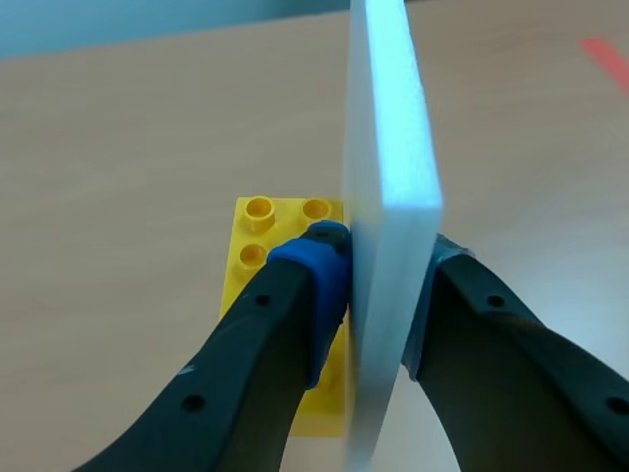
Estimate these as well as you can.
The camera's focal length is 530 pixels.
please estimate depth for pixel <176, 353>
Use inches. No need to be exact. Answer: 10 inches.
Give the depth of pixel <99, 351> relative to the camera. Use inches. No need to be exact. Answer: 10 inches.
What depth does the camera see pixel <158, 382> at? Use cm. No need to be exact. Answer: 23 centimetres.
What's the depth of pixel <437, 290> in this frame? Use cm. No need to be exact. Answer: 10 centimetres.
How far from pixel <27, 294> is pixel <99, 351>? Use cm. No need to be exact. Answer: 6 centimetres.
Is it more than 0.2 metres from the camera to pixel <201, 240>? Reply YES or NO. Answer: YES.
